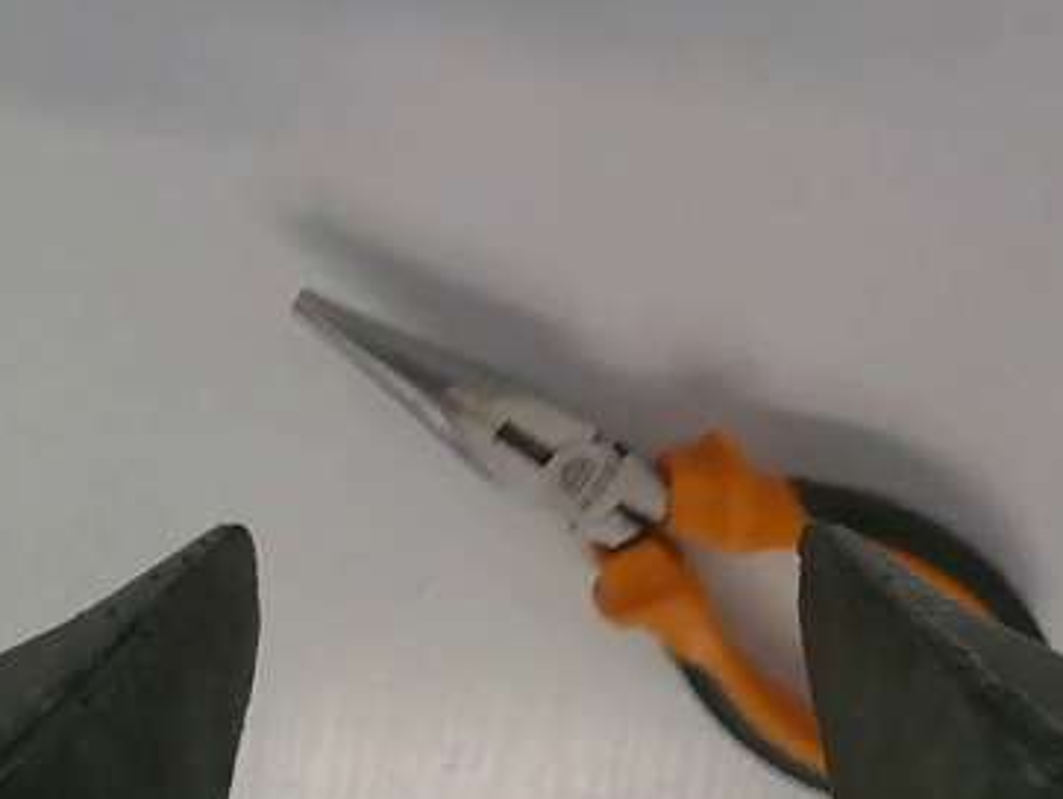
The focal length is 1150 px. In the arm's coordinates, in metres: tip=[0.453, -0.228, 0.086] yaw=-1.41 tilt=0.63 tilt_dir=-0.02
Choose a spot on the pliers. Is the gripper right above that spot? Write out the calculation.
Pliers: pixel (623, 500)
Spot straight below the gripper: (487, 439)
Gap right in the image ≈ 0.024 m
Gap up in the image ≈ -0.012 m
Image right, in the arm's axes = (cos(yaw), sin(yaw)) = (cos(-1.41), sin(-1.41)) = (0.160, -0.987)
Image up, in the arm's axes = (-sin(yaw), cos(yaw)) = (0.987, 0.160)
Move = gap right × image right + gap up × image up = 0.024 × (0.160, -0.987) + (-0.012) × (0.987, 0.160) = (-0.008, -0.026) m
Goal = tip + move = (0.453, -0.228) + (-0.008, -0.026) = (0.445, -0.254) m
Distance to move = √((-0.008)² + (-0.026)²) = 0.027 m
Lined up (within 0.02 m)? 0.027 ≥ 0.02, so no
